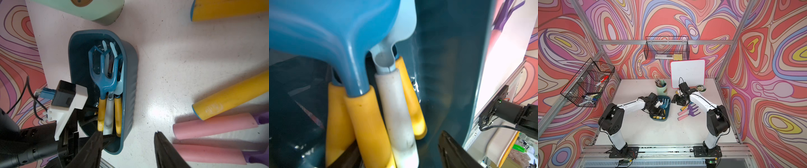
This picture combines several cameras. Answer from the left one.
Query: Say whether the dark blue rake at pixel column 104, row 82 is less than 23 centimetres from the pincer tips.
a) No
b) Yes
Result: b)
